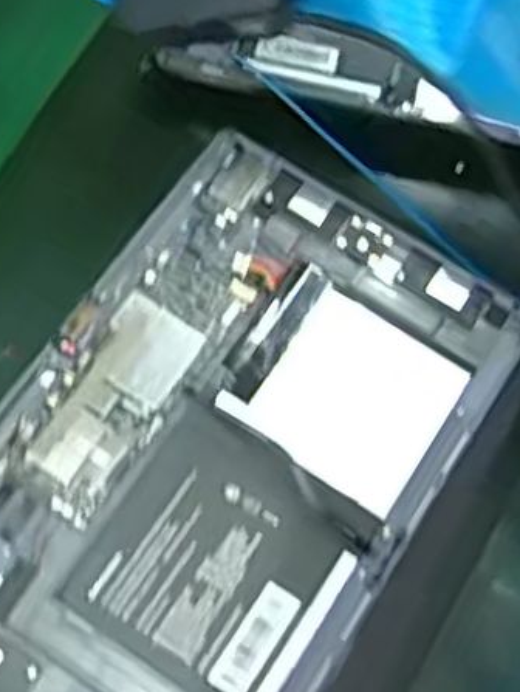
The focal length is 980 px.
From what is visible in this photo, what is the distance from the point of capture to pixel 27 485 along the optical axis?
0.385 meters

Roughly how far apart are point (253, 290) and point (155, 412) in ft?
0.226

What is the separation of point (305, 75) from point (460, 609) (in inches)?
17.51

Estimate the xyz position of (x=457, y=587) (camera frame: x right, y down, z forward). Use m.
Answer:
(0.154, 0.189, 0.763)

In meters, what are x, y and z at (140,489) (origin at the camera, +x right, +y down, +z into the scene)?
(-0.048, 0.058, 0.389)

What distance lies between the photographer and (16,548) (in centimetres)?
37.6

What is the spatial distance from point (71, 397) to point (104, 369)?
0.018 meters

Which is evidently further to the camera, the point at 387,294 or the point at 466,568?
the point at 466,568

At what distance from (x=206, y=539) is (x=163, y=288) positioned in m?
0.109

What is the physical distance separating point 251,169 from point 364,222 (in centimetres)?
5.7

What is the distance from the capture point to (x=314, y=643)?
0.372 metres

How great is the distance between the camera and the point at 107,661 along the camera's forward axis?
36.5 centimetres

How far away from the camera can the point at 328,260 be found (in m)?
0.435

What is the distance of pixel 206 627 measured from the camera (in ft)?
1.217

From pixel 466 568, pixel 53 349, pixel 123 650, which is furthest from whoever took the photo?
pixel 466 568

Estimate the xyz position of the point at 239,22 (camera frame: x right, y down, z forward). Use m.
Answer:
(-0.008, -0.129, 0.391)

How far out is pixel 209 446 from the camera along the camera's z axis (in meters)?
0.396

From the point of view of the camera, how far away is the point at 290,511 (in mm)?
389

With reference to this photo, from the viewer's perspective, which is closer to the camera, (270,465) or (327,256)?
(270,465)

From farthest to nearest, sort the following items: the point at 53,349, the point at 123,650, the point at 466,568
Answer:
1. the point at 466,568
2. the point at 53,349
3. the point at 123,650

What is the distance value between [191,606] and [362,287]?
6.11 inches

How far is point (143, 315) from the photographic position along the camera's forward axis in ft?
1.360

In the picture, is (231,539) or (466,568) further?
(466,568)
